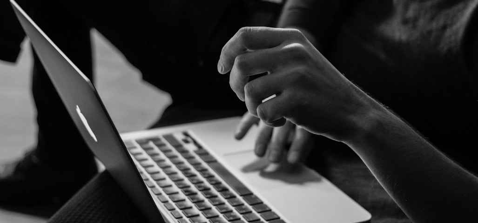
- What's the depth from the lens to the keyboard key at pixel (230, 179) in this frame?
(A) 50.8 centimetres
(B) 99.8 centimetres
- (B) 99.8 centimetres
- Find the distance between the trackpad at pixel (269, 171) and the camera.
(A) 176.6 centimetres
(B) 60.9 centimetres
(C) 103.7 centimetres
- (C) 103.7 centimetres
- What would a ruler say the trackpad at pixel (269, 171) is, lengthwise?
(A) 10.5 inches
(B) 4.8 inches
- (B) 4.8 inches
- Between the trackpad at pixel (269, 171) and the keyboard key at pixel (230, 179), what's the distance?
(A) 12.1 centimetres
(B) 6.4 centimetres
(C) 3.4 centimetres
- (B) 6.4 centimetres
